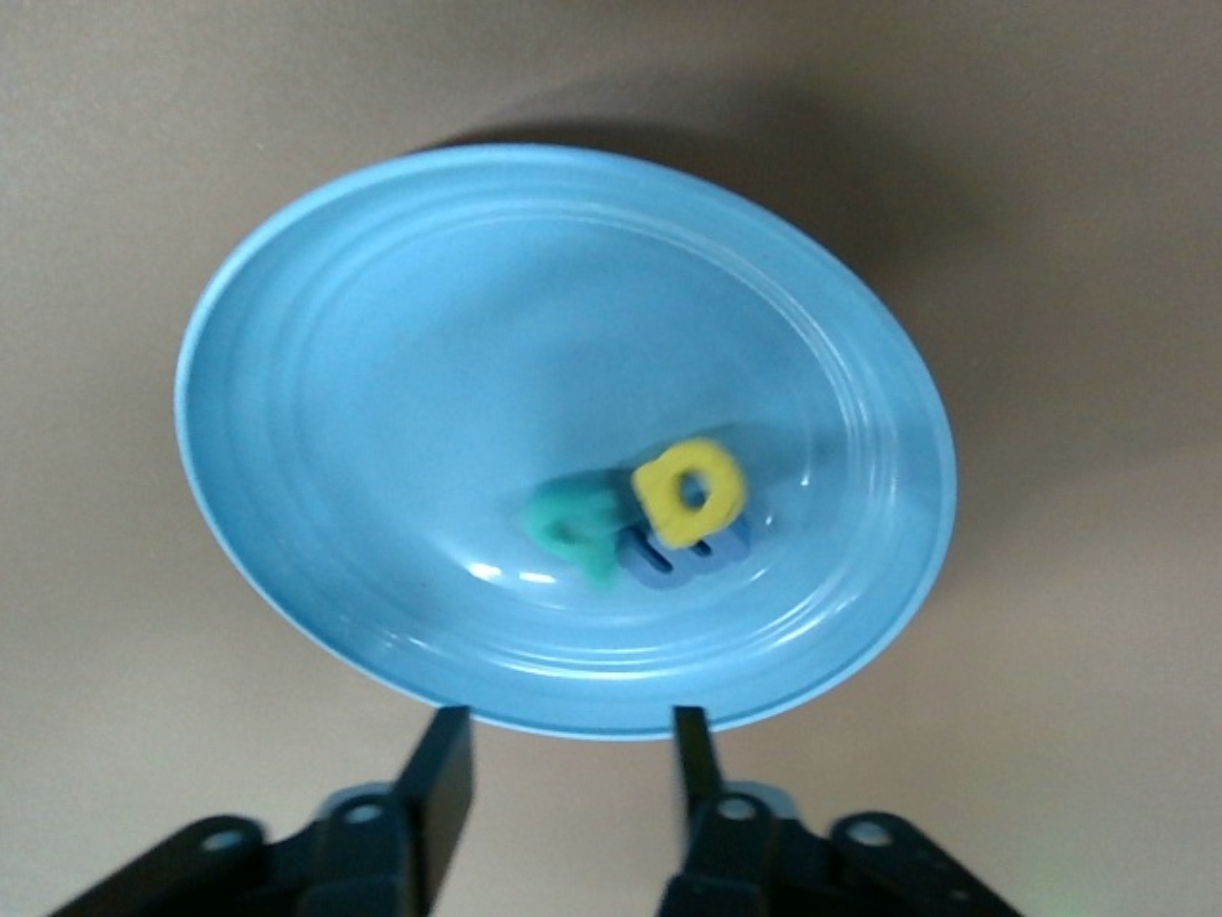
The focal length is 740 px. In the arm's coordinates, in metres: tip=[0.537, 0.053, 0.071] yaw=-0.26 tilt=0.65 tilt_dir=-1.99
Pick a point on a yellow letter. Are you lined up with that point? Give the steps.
Yellow letter: pixel (684, 488)
Going straight down, the gripper lands at: (607, 529)
Offset right in the picture ≈ 0.021 m
Offset up in the picture ≈ 0.020 m
Picture right, in the arm's axes = (cos(yaw), sin(yaw)) = (cos(-0.26), sin(-0.26)) = (0.966, -0.257)
Picture up, in the arm's axes = (-sin(yaw), cos(yaw)) = (0.257, 0.966)
Move = offset right · picture right + offset up · picture up = 0.021 · (0.966, -0.257) + 0.020 · (0.257, 0.966) = (0.025, 0.014) m
Target = tip + move = (0.537, 0.053) + (0.025, 0.014) = (0.562, 0.067) m
Length of the move = √(0.025² + 0.014²) = 0.029 m
Lined up (within 0.02 m)? 0.029 ≥ 0.02, so no
